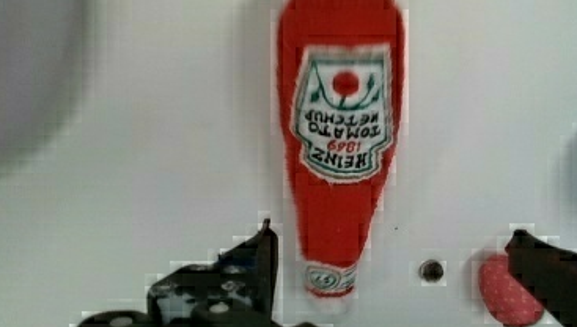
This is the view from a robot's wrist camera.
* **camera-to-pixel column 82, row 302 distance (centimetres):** 29
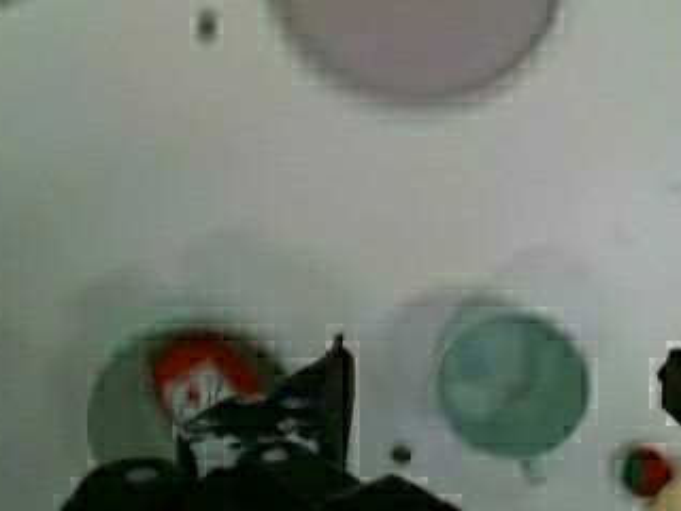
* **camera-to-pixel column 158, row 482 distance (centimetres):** 10
